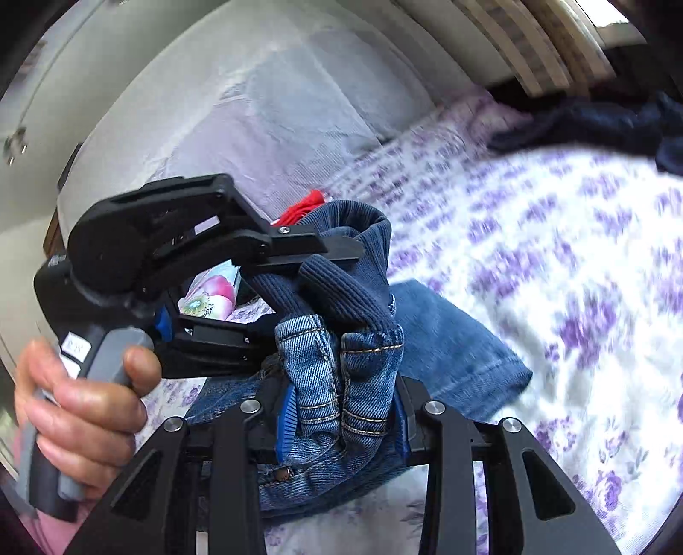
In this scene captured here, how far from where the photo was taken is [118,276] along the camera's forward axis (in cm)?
8.7

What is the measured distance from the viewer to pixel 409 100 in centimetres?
68.1

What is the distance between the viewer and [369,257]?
0.13 meters

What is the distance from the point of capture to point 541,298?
137 mm

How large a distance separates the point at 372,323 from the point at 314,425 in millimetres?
47

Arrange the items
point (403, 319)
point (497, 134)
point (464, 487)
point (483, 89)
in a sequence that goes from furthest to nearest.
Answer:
point (483, 89), point (497, 134), point (403, 319), point (464, 487)

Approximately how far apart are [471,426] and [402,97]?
36.20 inches

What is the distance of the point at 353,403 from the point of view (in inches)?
3.59

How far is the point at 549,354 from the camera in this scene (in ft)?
0.34

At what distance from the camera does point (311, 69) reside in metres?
0.63

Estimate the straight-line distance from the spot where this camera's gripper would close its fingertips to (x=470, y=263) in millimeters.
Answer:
165

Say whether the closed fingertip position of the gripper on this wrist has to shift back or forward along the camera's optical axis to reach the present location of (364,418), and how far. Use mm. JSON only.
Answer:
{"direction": "back", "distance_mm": 41}

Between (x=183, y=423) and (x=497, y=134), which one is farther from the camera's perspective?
(x=497, y=134)

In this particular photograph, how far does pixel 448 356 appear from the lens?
12.9 cm

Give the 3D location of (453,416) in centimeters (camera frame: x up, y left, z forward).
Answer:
(-4.0, -3.6, 7.3)

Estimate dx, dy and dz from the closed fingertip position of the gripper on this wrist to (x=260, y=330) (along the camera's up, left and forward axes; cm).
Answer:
(1.4, 4.9, 2.1)

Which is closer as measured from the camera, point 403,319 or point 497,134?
point 403,319

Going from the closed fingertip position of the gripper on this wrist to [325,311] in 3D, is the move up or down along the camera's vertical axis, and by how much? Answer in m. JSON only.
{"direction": "up", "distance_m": 0.029}

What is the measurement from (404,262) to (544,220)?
0.561 ft

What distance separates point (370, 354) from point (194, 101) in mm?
1104

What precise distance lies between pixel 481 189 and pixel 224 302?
617 mm

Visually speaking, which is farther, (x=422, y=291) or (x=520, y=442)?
(x=422, y=291)

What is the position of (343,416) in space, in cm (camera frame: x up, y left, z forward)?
(-4.8, -0.1, 9.4)

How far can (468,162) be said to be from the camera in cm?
52.4

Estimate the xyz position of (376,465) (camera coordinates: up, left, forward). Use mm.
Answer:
(-79, -16, 101)

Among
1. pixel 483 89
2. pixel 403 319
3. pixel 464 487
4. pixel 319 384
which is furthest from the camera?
pixel 483 89

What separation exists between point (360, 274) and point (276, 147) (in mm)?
813
